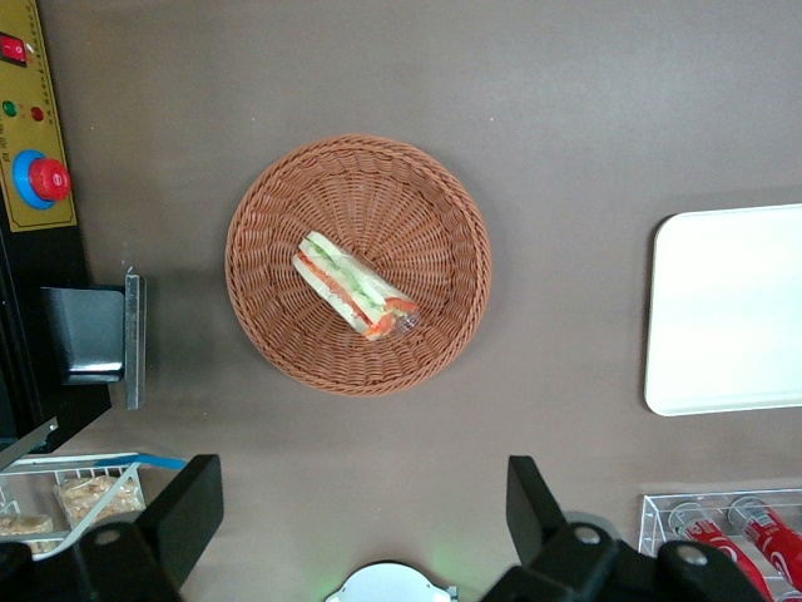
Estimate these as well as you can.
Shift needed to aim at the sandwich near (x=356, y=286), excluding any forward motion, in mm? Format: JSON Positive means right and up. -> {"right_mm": -35, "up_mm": 18}
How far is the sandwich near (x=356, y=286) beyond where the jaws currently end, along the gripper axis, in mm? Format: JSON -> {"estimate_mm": 341}
